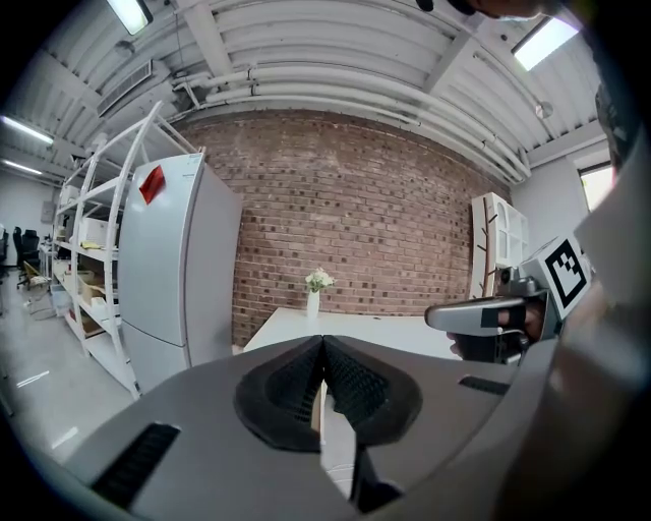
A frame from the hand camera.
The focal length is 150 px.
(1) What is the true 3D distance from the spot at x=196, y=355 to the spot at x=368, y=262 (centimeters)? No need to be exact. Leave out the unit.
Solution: 124
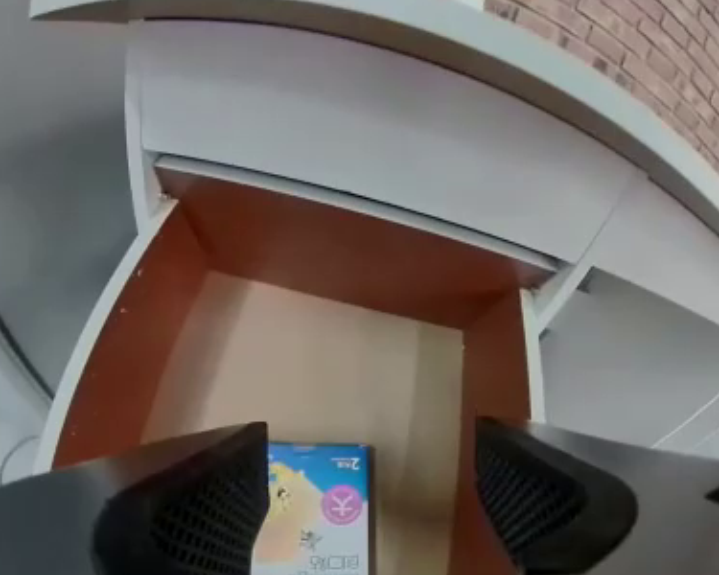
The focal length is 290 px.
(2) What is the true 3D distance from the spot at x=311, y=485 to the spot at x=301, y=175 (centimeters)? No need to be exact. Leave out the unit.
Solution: 21
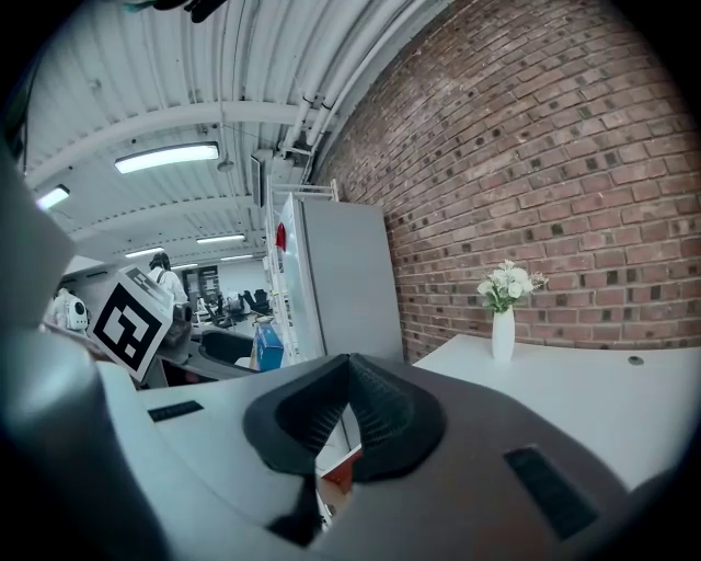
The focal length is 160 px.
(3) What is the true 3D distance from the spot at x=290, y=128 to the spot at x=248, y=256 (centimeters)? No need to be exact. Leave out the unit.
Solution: 322
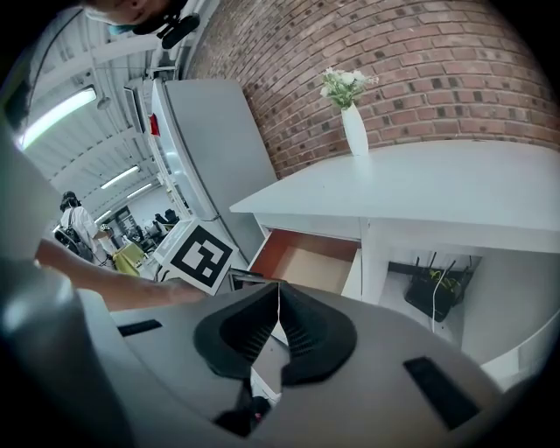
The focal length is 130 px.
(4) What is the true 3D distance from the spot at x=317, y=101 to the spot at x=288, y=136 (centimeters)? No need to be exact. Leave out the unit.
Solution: 28
